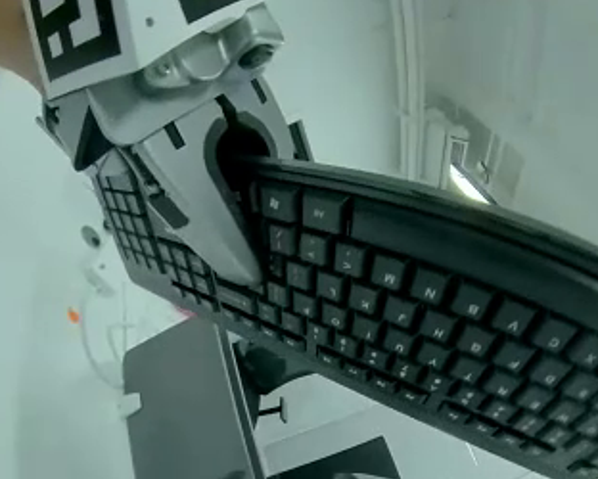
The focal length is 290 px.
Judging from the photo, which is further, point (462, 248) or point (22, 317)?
point (22, 317)

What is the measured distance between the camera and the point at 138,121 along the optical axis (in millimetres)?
129

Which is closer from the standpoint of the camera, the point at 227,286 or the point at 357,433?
the point at 227,286

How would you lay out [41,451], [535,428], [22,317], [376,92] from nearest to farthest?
1. [535,428]
2. [41,451]
3. [22,317]
4. [376,92]

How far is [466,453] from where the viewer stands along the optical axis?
1865mm

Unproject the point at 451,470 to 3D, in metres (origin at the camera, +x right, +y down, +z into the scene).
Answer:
(1.394, 1.898, 1.805)

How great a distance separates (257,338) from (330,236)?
0.300 ft

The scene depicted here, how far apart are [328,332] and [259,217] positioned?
7.5cm

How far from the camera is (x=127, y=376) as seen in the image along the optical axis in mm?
483

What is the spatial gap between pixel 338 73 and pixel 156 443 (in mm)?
3061

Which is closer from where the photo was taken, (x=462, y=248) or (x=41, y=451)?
(x=462, y=248)

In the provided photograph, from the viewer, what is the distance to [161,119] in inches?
5.31

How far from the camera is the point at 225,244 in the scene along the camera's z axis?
15.1 centimetres

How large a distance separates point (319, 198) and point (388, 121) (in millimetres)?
3502

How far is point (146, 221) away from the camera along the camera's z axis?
7.23 inches

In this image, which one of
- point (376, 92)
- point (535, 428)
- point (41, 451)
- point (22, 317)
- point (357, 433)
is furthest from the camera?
point (376, 92)

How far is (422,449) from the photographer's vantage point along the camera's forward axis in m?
1.99

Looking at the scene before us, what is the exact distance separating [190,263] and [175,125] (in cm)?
8.6

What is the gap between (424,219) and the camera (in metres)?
0.13

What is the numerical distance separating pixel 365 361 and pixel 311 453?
278.2 cm

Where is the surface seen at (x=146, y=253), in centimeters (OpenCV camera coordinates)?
(-11.2, 0.6, 20.1)

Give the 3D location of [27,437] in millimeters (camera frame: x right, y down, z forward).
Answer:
(-384, 241, 240)

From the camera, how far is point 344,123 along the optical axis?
10.242 feet
